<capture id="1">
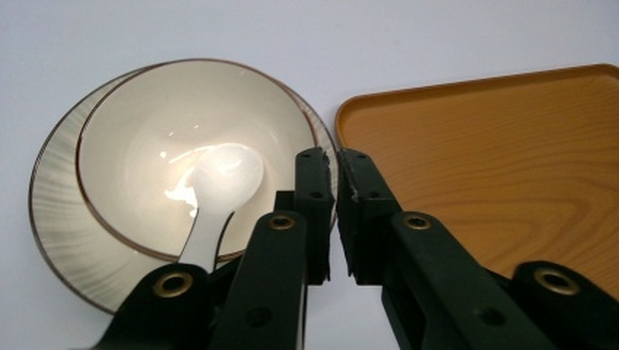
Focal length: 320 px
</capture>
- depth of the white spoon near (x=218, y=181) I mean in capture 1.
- 209mm.
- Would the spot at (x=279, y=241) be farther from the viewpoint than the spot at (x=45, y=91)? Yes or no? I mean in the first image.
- No.
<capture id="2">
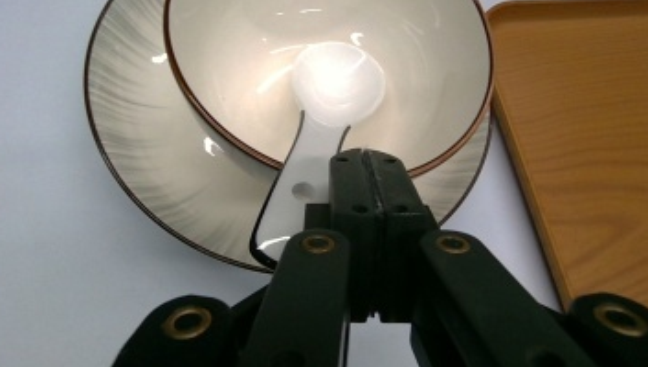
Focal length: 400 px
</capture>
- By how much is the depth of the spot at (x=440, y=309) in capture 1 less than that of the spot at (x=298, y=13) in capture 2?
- 131mm.
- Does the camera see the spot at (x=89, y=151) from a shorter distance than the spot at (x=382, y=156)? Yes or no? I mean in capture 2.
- No.
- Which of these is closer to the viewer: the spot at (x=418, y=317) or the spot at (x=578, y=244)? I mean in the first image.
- The spot at (x=418, y=317).
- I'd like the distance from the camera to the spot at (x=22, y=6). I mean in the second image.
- 204mm.
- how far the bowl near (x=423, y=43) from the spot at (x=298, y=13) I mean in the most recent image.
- 59mm.
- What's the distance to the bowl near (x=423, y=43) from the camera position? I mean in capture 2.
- 172mm.
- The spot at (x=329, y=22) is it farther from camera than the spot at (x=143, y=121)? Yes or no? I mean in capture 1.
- Yes.
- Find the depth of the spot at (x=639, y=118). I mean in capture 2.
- 233mm.
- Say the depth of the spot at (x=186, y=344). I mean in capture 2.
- 55mm.
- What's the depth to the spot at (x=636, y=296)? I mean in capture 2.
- 194mm.
